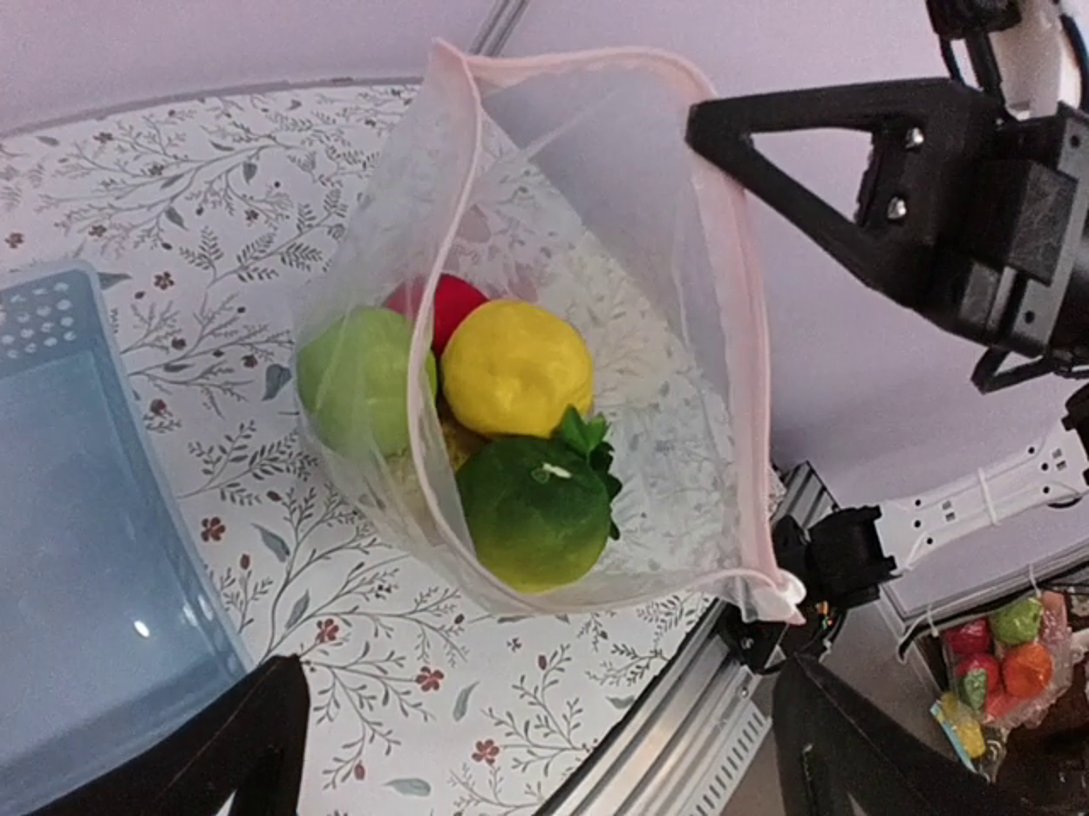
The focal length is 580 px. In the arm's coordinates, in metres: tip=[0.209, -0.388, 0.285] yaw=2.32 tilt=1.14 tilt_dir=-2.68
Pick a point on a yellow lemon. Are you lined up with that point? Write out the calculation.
Yellow lemon: at (516, 364)
Going straight down, the gripper lands at: (297, 719)
Error right in the picture ≈ 0.041 m
Error up in the picture ≈ 0.151 m
Picture right, in the arm's axes = (cos(yaw), sin(yaw)) = (cos(2.32), sin(2.32)) = (-0.681, 0.732)
Picture up, in the arm's axes = (-sin(yaw), cos(yaw)) = (-0.732, -0.681)
Move = error right × picture right + error up × picture up = 0.041 × (-0.681, 0.732) + 0.151 × (-0.732, -0.681) = (-0.138, -0.073) m
Target = tip + move = (0.209, -0.388) + (-0.138, -0.073) = (0.071, -0.461) m
Length of the move = √((-0.138)² + (-0.073)²) = 0.156 m
Lined up (within 0.02 m)? 0.156 ≥ 0.02, so no
